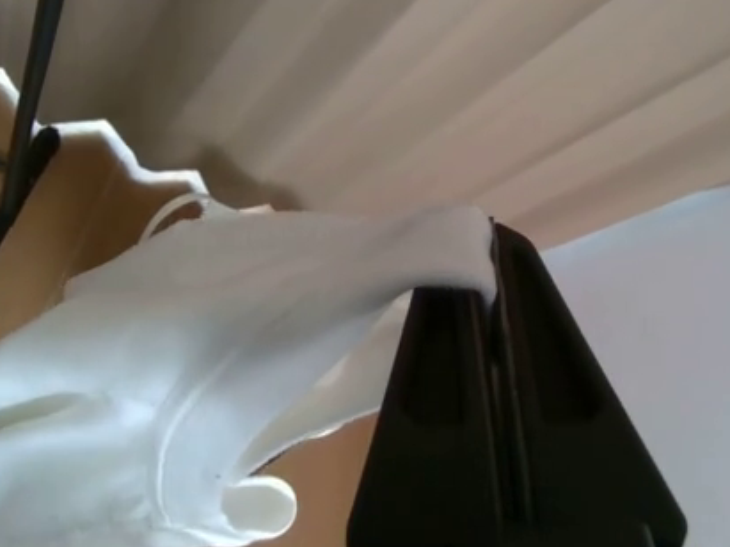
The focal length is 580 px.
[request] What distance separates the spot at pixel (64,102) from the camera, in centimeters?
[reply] 120.7 cm
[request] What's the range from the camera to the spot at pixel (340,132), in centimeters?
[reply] 109.8 cm
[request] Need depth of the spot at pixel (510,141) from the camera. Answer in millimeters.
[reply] 1017 mm
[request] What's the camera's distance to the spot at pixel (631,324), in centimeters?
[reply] 102.9 cm
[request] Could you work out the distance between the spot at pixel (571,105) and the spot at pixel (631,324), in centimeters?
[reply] 42.0 cm
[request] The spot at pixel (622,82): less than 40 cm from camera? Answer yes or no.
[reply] No
